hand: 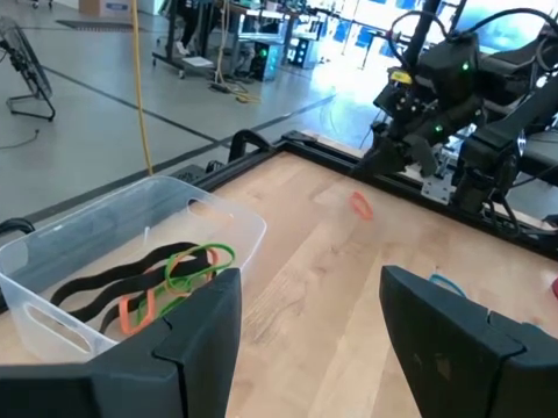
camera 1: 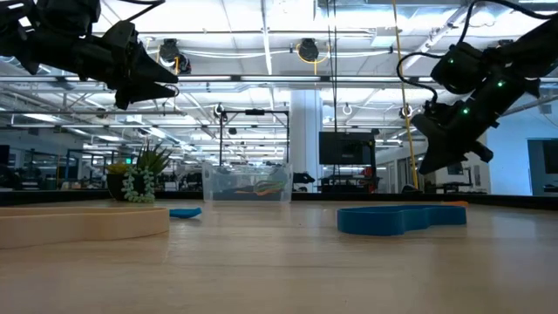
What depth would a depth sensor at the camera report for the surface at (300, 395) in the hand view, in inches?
12.2

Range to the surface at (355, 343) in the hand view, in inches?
14.6

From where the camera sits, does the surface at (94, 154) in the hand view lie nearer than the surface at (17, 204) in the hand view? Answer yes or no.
No.

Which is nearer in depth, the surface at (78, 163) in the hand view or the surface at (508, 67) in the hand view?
surface at (508, 67) in the hand view

